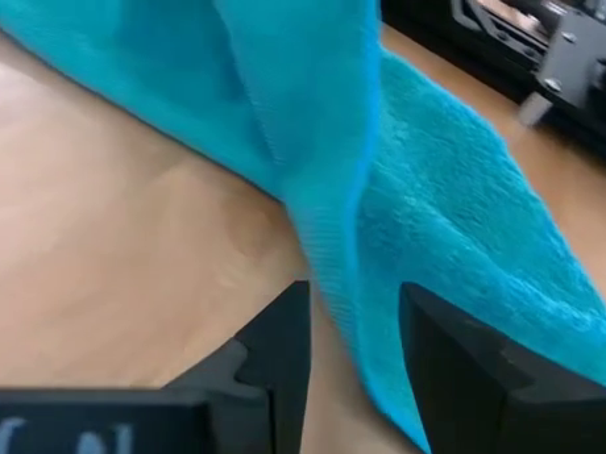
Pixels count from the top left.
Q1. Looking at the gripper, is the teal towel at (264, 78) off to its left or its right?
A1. Left.

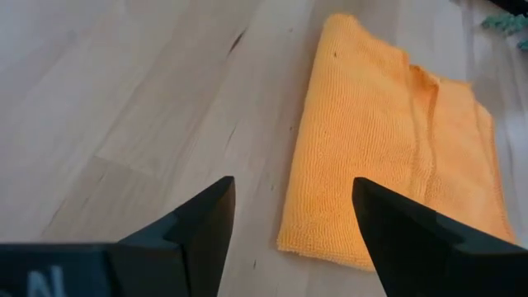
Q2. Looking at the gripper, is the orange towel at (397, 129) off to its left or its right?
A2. Right.

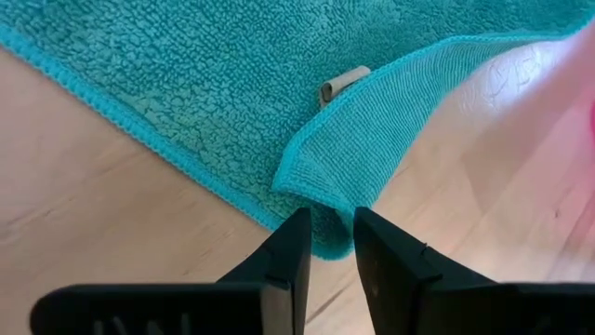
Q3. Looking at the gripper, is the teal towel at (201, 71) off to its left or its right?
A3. Left.

